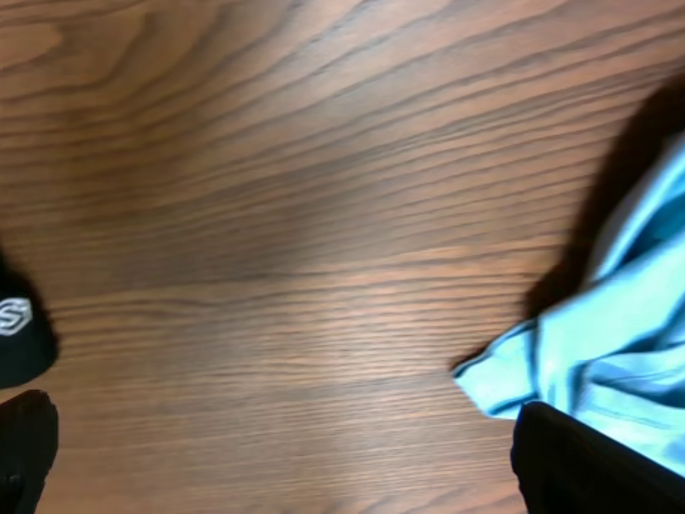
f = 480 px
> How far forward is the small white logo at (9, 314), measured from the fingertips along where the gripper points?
0.117 metres
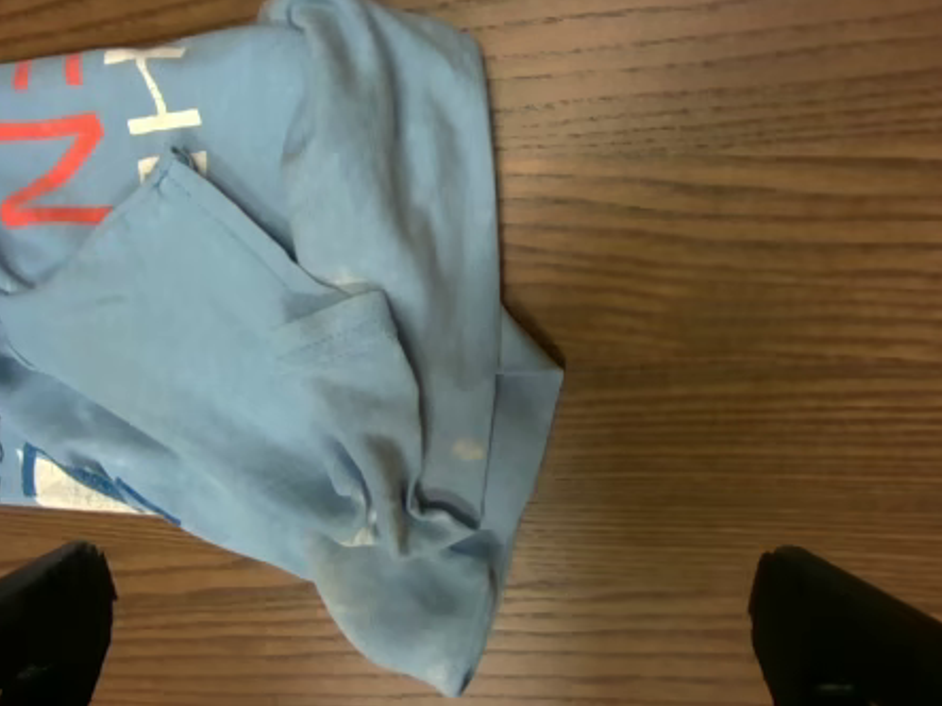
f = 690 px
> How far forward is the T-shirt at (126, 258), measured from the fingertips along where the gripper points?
0.164 metres
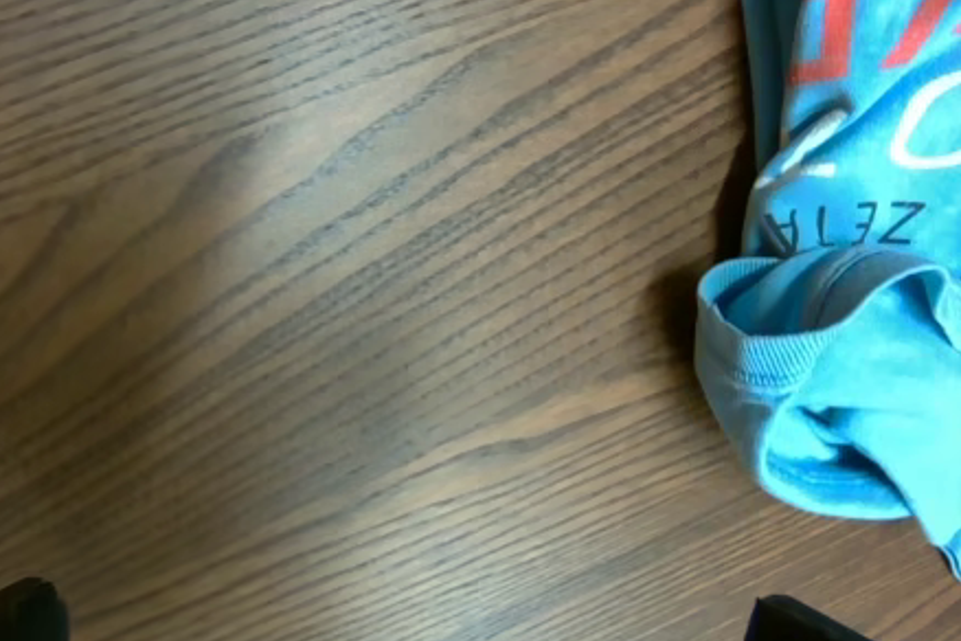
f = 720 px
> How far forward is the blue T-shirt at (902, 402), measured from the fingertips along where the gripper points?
0.135 metres
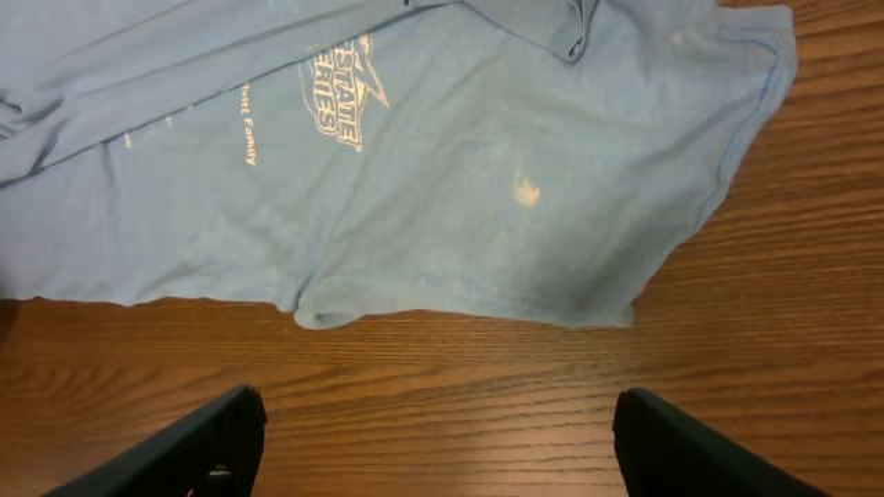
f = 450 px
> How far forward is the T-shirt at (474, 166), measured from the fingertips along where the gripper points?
0.192 metres
